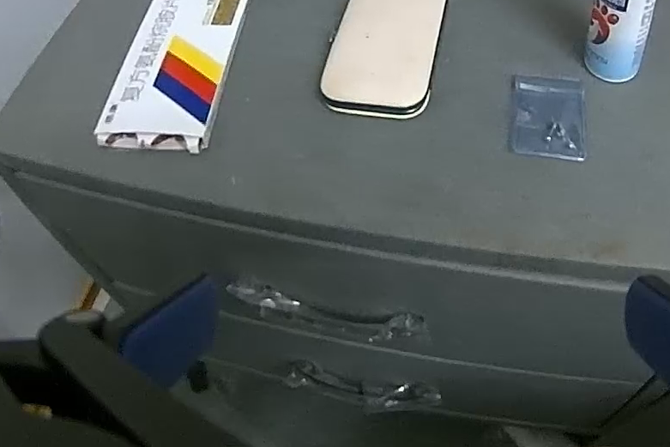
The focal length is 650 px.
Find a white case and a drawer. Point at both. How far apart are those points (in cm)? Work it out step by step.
White case: at (380, 66), depth ≈ 38.3 cm
Drawer: at (499, 317), depth ≈ 37.7 cm
Gap in the image plane ≈ 16.7 cm
Depth gap = 38.3 − 37.7 = 0.6 cm
Distance = √(gap in the image plane² + depth gap²) = √(16.7² + 0.6²) = 16.7 cm
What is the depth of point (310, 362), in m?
0.526
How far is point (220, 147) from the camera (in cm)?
35.6
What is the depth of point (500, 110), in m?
0.370
